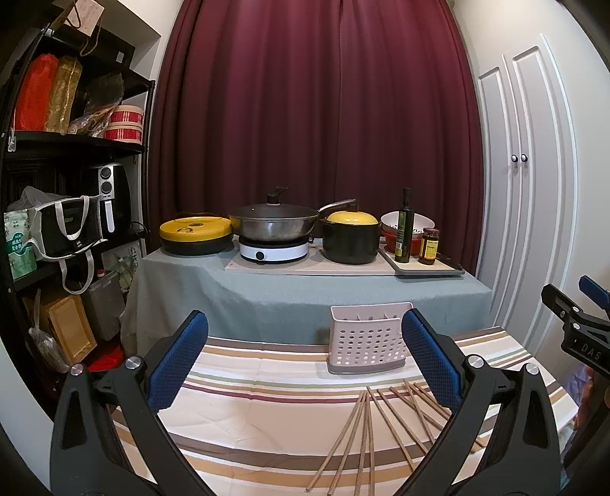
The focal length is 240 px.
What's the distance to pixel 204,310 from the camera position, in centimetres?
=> around 68.7 cm
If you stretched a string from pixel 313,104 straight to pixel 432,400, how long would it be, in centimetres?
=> around 124.7 cm
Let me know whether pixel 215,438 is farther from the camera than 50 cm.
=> no
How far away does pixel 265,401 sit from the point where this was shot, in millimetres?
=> around 379 mm
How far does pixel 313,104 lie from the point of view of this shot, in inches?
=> around 40.4 in
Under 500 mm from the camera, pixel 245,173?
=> no
